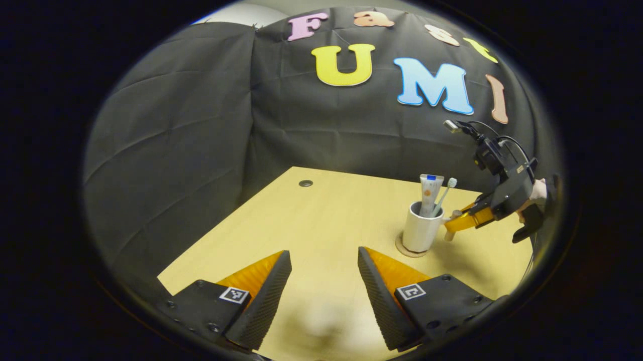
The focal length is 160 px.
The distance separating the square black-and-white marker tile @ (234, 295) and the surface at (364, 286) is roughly 12.0 inches.
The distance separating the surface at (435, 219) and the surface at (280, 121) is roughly 36.3 inches.
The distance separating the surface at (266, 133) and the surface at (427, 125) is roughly 35.9 inches.
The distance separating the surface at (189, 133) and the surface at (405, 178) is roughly 43.9 inches.
